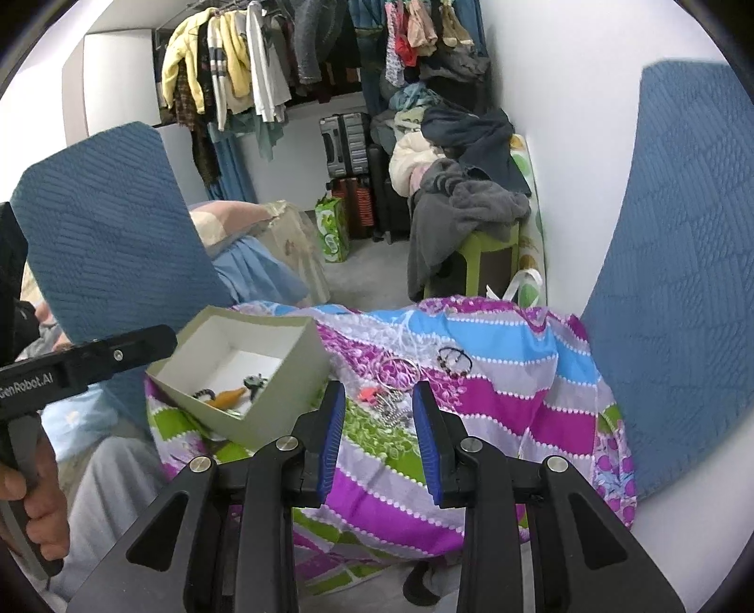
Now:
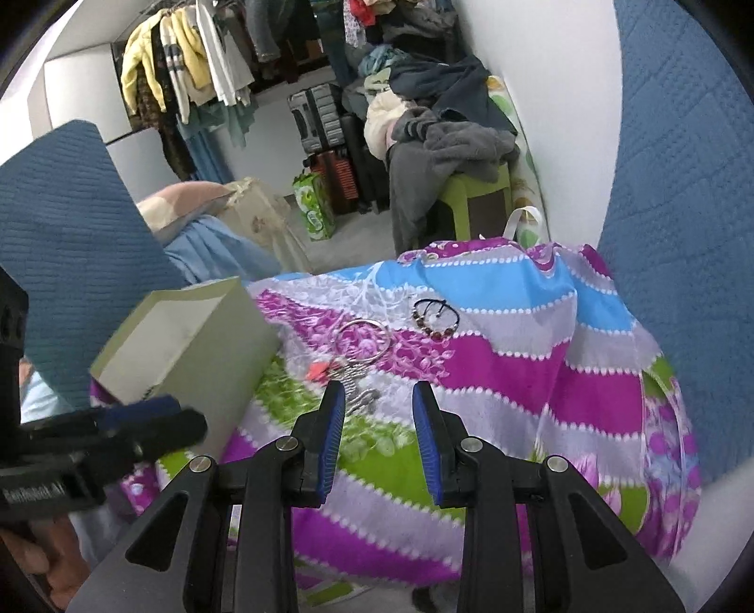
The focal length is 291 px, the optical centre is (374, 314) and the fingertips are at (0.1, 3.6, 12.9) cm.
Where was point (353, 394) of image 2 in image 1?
[394, 413]
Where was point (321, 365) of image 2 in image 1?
[369, 390]
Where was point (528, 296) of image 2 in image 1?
[523, 353]
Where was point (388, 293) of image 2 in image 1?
[418, 338]
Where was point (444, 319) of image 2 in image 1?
[461, 364]
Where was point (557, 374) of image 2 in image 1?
[537, 410]
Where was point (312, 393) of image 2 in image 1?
[362, 410]
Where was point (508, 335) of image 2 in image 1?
[505, 380]
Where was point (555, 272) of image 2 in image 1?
[545, 338]
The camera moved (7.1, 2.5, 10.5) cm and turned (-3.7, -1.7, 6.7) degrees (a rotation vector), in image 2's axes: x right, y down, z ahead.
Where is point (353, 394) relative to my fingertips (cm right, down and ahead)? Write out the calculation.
Match in image 1: (394, 413)
Lens distortion: small
Without the rotation = (394, 413) rotated by (3.7, 1.7, -6.7) degrees = (412, 389)
Disparity in x = 412 - 353 = 59 px
Pixels from centre = 412 - 374 = 38 px
Depth = (focal length * move right - pixels from centre * move ahead) / disparity = (291 * 7.1 - 38 * 10.5) / 59 = (2066.1 - 399) / 59 = 1667.1 / 59 = 28.3 cm
Right of the camera ≈ -2.1 cm
Down from the camera ≈ 8.0 cm
Offset = (right, down, depth) - fingertips = (-2.1, 8.0, 28.3) - (0.1, 3.6, 12.9) = (-2.2, 4.4, 15.4) cm
Between the fingers? no
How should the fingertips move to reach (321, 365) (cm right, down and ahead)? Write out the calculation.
Match in image 1: (369, 390)
Lens distortion: small
Without the rotation = (369, 390) rotated by (3.7, 1.7, -6.7) degrees = (385, 370)
Disparity in x = 385 - 321 = 64 px
Pixels from centre = 385 - 374 = 11 px
Depth = (focal length * move right - pixels from centre * move ahead) / disparity = (291 * 7.1 - 11 * 10.5) / 64 = (2066.1 - 115.5) / 64 = 1950.6 / 64 = 30.5 cm
Right of the camera ≈ -5.7 cm
Down from the camera ≈ 5.5 cm
Offset = (right, down, depth) - fingertips = (-5.7, 5.5, 30.5) - (0.1, 3.6, 12.9) = (-5.8, 1.9, 17.6) cm
Between the fingers? no
